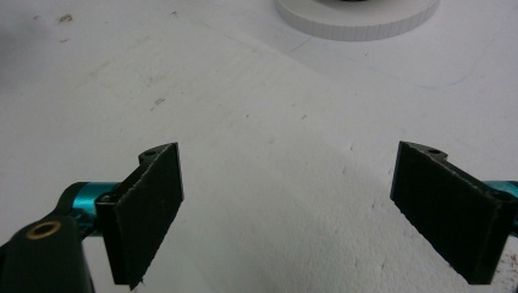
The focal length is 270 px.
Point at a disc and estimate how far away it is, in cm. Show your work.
Location: (357, 15)
Endpoints: (284, 20), (425, 20)
Apparent size = 425 - 284 = 141 px
Actual size ≈ 13.2 cm
Depth = focal length * actual size / apparent size = 270 * 13.2 / 141 = 25.3 cm
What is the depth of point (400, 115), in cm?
19.3
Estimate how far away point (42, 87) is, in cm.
26.9
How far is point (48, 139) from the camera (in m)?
0.225
